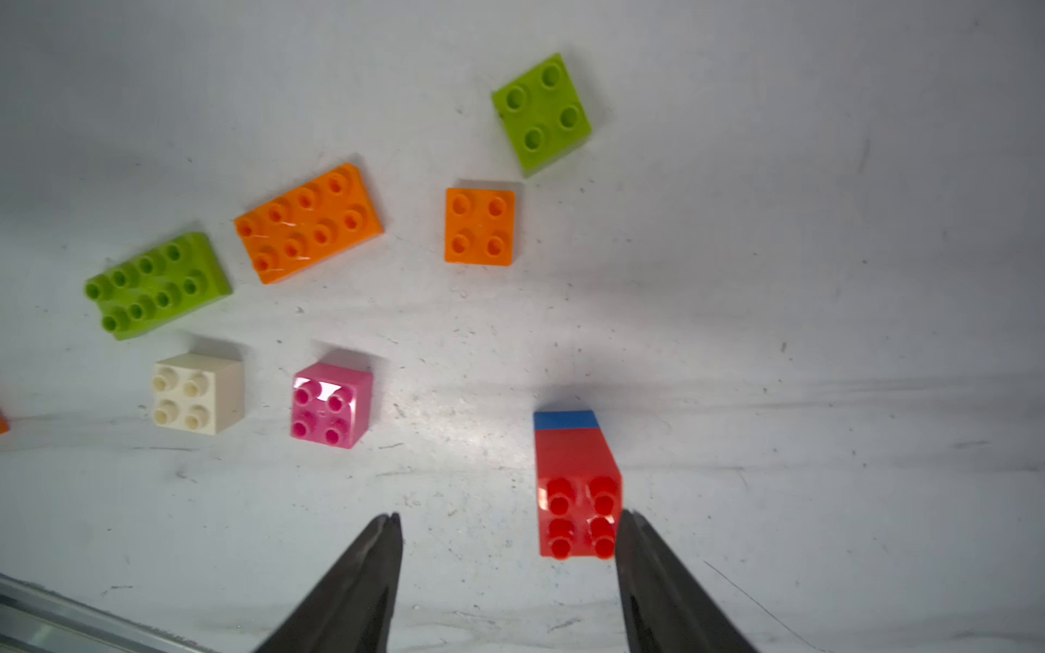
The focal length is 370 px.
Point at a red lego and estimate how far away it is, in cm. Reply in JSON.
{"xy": [578, 474], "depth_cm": 13.5}
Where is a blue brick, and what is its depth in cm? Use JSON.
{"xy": [578, 418], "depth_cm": 18.2}
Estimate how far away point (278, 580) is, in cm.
21.3
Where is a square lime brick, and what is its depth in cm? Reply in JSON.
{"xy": [539, 103], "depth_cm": 14.9}
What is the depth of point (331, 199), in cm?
16.9
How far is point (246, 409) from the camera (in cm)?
19.8
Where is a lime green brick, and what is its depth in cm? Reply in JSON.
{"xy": [172, 279], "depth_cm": 18.0}
